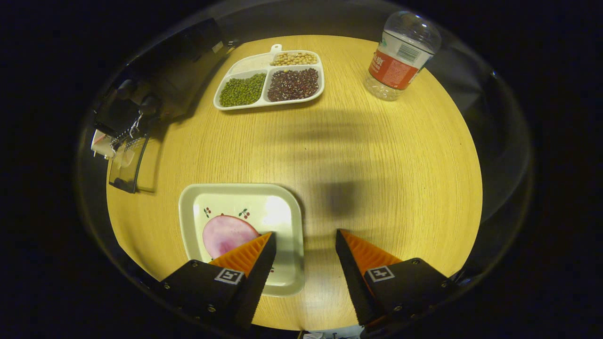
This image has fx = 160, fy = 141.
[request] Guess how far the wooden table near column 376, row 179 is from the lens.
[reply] Approximately 0.149 meters.
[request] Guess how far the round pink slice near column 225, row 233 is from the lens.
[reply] Approximately 0.136 meters.
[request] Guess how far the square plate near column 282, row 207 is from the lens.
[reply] Approximately 0.146 meters.
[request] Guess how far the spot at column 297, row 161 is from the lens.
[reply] Approximately 0.156 meters.
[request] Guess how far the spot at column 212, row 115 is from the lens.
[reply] Approximately 0.177 meters.
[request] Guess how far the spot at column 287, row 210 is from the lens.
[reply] Approximately 0.145 meters.
